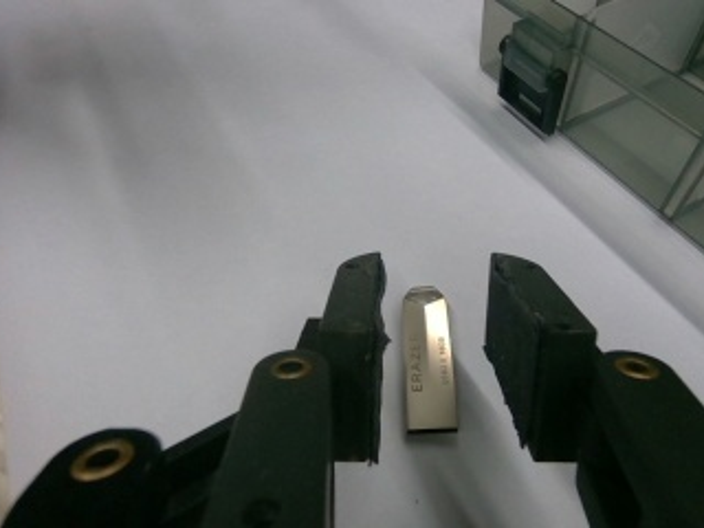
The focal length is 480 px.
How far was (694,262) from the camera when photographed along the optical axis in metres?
0.127

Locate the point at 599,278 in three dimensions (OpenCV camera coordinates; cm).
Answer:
(6.9, 0.4, 12.8)

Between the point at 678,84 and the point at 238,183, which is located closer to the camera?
the point at 678,84

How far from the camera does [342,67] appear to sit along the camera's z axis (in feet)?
0.653

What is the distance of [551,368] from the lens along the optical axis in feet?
0.203

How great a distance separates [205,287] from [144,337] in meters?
0.021

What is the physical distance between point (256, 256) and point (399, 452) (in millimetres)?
72

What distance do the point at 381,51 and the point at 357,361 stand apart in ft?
0.549

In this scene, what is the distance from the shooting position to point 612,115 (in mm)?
133

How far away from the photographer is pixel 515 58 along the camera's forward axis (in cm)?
14.9

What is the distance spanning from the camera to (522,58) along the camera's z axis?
0.479 feet

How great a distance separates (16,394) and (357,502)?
0.309 feet

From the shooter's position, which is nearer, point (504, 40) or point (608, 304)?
point (608, 304)

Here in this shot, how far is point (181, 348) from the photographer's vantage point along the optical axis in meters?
0.133

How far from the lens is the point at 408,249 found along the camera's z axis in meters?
0.142

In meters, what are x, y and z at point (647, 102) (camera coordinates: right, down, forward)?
(0.079, -0.043, 0.120)

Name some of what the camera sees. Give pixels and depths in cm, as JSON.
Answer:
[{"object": "silver USB stick", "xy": [430, 359], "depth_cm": 11.8}]

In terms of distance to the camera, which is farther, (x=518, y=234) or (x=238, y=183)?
(x=238, y=183)
